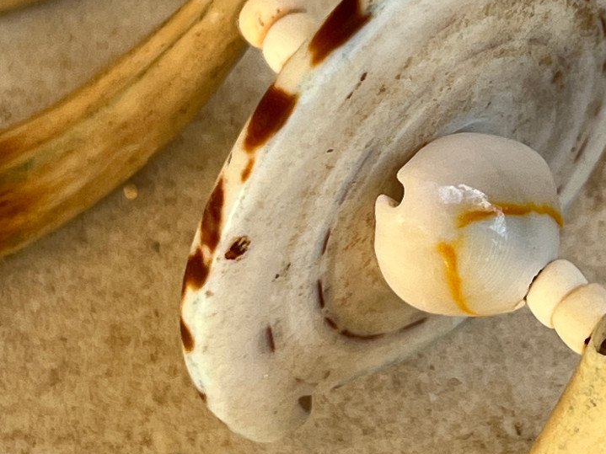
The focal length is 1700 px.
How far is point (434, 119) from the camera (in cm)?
13.4
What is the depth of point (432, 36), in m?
0.126
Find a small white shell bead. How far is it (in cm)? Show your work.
Location: (467, 226)
Edges: (400, 296), (536, 153)
Apparent size = sqrt((536 - 400)^2 + (296 - 153)^2) = 197 px
Physical size ≈ 1.5 cm
Depth = focal length * physical size / apparent size = 1700 * 1.5 / 197 = 12.9 cm
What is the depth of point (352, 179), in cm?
13.0
